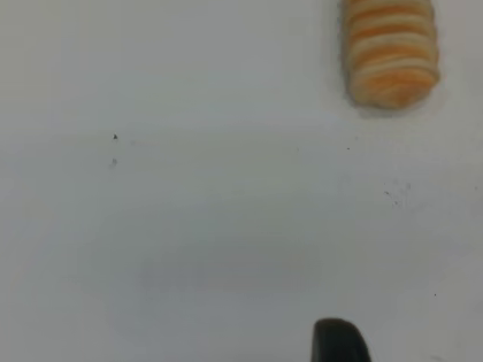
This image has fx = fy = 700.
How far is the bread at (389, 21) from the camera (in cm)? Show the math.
Real span: about 6.2 cm
Endpoints: (343, 24), (433, 20)
Span in the image = sqrt((433 - 343)^2 + (24 - 20)^2) = 90 px
Depth = focal length * real span / span in the image = 700 * 6.2 / 90 = 48.2 cm
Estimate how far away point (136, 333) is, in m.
0.435
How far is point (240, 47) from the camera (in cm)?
53.3
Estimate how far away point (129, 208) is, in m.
0.474
